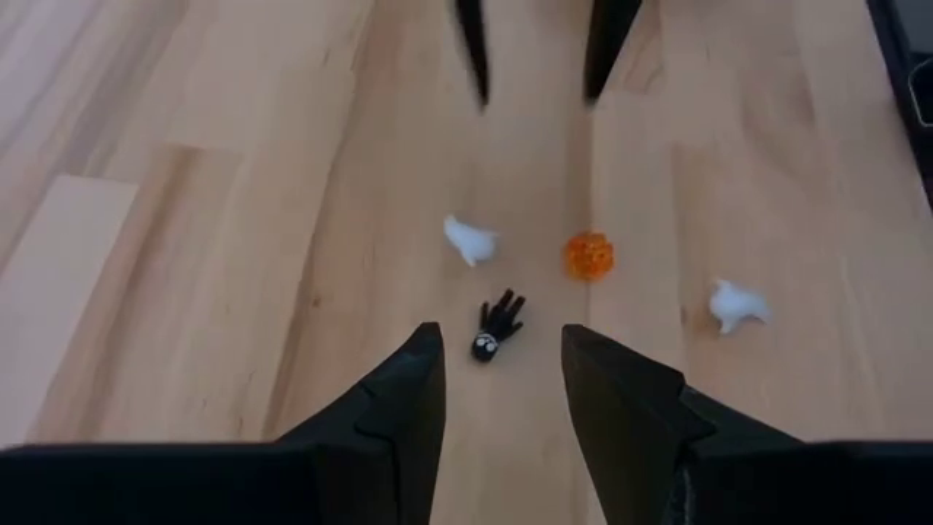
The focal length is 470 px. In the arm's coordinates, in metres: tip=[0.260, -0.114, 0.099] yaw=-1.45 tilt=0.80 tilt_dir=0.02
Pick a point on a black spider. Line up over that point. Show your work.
Black spider: at (500, 327)
Where the gripper would land: (468, 417)
Gap right in the image ≈ 0.013 m
Gap up in the image ≈ 0.039 m
Image right, in the arm's axes = (cos(yaw), sin(yaw)) = (cos(-1.45), sin(-1.45)) = (0.121, -0.993)
Image up, in the arm's axes = (-sin(yaw), cos(yaw)) = (0.993, 0.121)
Move = gap right * image right + gap up * image up = 0.013 * (0.121, -0.993) + 0.039 * (0.993, 0.121) = (0.040, -0.008) m
Goal = tip + move = (0.260, -0.114) + (0.040, -0.008) = (0.300, -0.122) m
Distance to move = sqrt(0.040^2 + (-0.008)^2) = 0.041 m
Lined up before the move (within 0.02 m)? 0.041 >= 0.02, so no
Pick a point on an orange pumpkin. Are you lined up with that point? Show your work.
Orange pumpkin: at (588, 254)
Where the gripper would land: (468, 417)
Gap right in the image ≈ 0.058 m
Gap up in the image ≈ 0.078 m
Image right, in the arm's axes = (cos(yaw), sin(yaw)) = (cos(-1.45), sin(-1.45)) = (0.121, -0.993)
Image up, in the arm's axes = (-sin(yaw), cos(yaw)) = (0.993, 0.121)
Move = gap right * image right + gap up * image up = 0.058 * (0.121, -0.993) + 0.078 * (0.993, 0.121) = (0.084, -0.048) m
Goal = tip + move = (0.260, -0.114) + (0.084, -0.048) = (0.344, -0.162) m
Distance to move = sqrt(0.084^2 + (-0.048)^2) = 0.097 m
Lined up (within 0.02 m)? 0.097 >= 0.02, so no
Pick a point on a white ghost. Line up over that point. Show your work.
White ghost: at (736, 305)
Where the gripper would land: (468, 417)
Gap right in the image ≈ 0.129 m
Gap up in the image ≈ 0.053 m
Image right, in the arm's axes = (cos(yaw), sin(yaw)) = (cos(-1.45), sin(-1.45)) = (0.121, -0.993)
Image up, in the arm's axes = (-sin(yaw), cos(yaw)) = (0.993, 0.121)
Move = gap right * image right + gap up * image up = 0.129 * (0.121, -0.993) + 0.053 * (0.993, 0.121) = (0.068, -0.122) m
Goal = tip + move = (0.260, -0.114) + (0.068, -0.122) = (0.328, -0.236) m
Distance to move = sqrt(0.068^2 + (-0.122)^2) = 0.140 m
Lined up before the move (within 0.02 m)? 0.140 >= 0.02, so no
